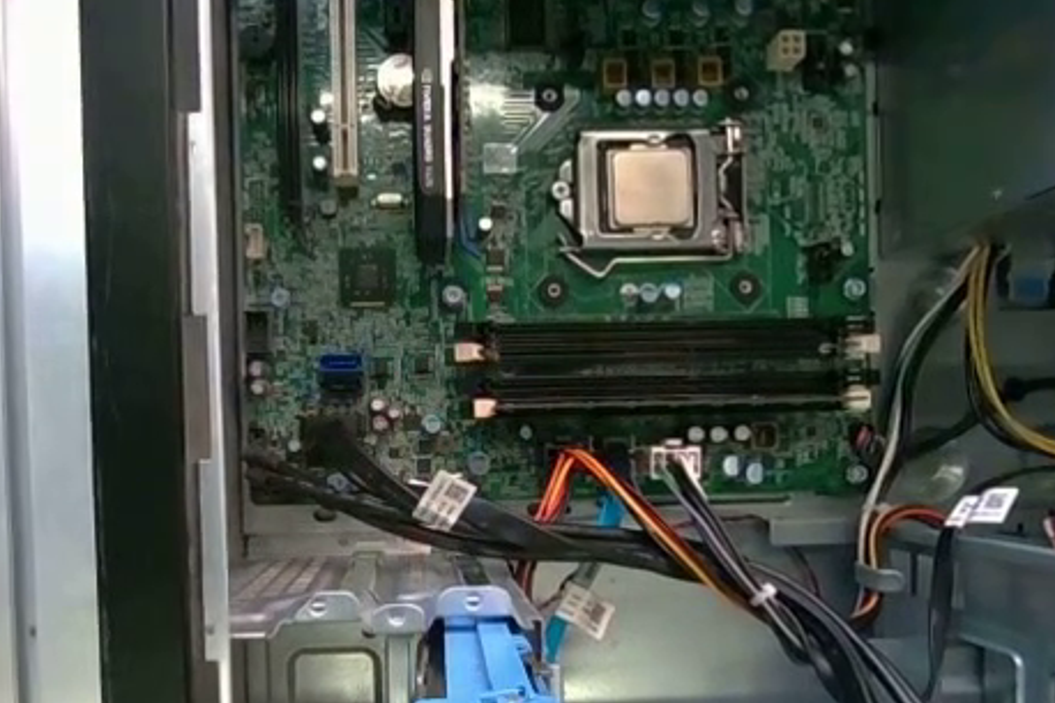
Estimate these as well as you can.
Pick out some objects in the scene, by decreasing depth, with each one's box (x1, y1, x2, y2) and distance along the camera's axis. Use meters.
- black cable bundle: [878, 281, 967, 440], 0.356 m
- silver CPU processor: [553, 122, 744, 258], 0.350 m
- blue plastic part: [318, 353, 366, 396], 0.347 m
- metal drive bracket: [230, 553, 541, 641], 0.243 m

